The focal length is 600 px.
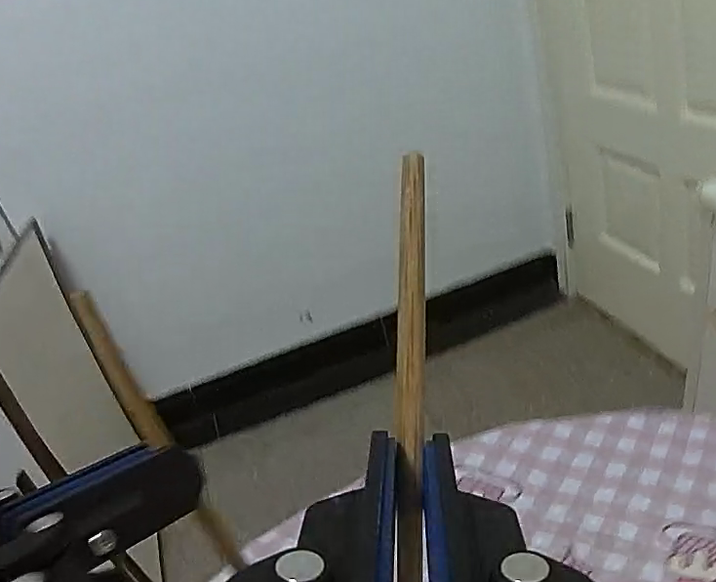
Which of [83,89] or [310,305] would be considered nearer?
[83,89]

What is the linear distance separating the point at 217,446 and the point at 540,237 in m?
1.139

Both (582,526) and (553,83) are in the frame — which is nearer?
(582,526)

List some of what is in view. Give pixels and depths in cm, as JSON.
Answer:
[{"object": "tabletop", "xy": [652, 476], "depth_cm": 35.0}]

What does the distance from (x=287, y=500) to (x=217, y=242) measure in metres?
0.668

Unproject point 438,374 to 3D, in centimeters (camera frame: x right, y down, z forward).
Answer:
(21.8, 22.7, 162.4)

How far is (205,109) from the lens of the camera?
138.6 cm

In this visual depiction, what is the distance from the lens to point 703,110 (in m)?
1.040

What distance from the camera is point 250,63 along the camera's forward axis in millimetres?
1372

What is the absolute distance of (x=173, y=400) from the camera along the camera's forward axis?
1.659 metres

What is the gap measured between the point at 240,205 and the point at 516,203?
80.0 centimetres

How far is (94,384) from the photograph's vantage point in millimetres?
1364

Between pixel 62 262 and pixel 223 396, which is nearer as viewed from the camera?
pixel 62 262

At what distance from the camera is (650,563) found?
29.5 cm

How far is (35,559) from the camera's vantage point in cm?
9.7

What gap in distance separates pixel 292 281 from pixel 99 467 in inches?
59.21

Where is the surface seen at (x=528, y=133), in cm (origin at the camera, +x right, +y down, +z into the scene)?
(48.3, -45.5, 164.3)

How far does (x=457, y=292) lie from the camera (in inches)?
70.30
